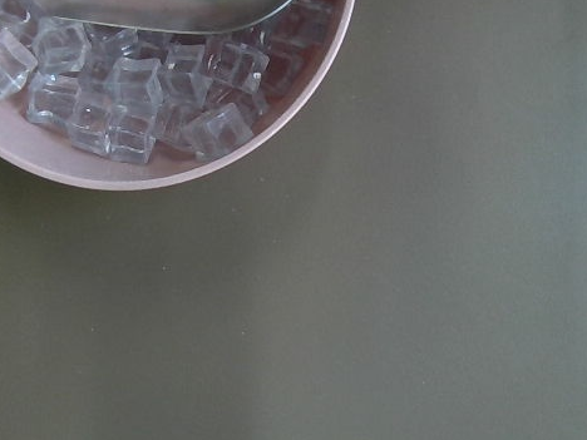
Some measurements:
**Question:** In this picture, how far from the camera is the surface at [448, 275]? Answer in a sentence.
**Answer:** In camera coordinates, the surface at [448, 275] has a depth of 33.6 cm.

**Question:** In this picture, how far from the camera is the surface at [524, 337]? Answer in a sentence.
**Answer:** In camera coordinates, the surface at [524, 337] has a depth of 33.6 cm.

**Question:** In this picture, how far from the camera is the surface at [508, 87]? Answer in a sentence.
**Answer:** In camera coordinates, the surface at [508, 87] has a depth of 33.9 cm.

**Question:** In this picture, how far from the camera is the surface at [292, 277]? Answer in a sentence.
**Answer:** In camera coordinates, the surface at [292, 277] has a depth of 33.4 cm.

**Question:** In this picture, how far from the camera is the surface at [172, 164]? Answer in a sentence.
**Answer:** In camera coordinates, the surface at [172, 164] has a depth of 29.1 cm.

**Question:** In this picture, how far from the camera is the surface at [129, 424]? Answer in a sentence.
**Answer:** In camera coordinates, the surface at [129, 424] has a depth of 33.1 cm.

